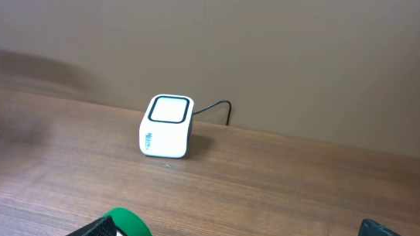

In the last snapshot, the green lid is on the left.
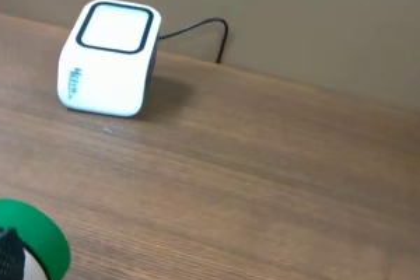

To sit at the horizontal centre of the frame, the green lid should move right.
